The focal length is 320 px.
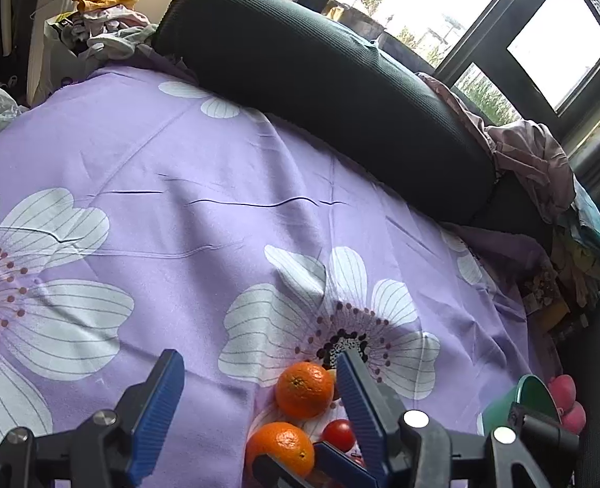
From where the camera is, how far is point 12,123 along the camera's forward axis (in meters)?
0.230

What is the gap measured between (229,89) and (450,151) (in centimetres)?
44.1

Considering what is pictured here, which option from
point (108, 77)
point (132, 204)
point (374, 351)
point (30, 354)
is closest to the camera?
point (30, 354)

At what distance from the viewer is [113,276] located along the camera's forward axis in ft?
0.679

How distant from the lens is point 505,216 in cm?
63.6

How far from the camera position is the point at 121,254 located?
0.223 metres

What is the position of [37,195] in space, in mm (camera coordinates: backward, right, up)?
(-205, -225, 50)

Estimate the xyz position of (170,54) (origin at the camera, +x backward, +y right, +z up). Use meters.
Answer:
(-0.469, -0.220, 0.354)

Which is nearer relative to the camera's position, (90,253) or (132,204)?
(90,253)

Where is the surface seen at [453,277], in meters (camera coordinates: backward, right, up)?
(-0.499, 0.266, -0.050)

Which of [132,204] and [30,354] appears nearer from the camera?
[30,354]

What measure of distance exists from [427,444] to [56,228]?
274 millimetres

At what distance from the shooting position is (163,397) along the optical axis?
0.285 ft

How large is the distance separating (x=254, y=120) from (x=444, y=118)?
384mm

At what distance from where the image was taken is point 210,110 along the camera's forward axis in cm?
42.6

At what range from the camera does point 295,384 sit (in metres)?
0.203

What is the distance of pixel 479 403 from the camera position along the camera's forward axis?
29.2 centimetres

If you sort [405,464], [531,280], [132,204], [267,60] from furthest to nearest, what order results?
[531,280] → [267,60] → [132,204] → [405,464]

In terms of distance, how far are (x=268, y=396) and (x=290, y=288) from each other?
0.091 m

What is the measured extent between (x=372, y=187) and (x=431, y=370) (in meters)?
0.323

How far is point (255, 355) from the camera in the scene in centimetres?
20.2

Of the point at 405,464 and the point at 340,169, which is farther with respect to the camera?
the point at 340,169

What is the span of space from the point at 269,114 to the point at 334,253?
1.049 ft
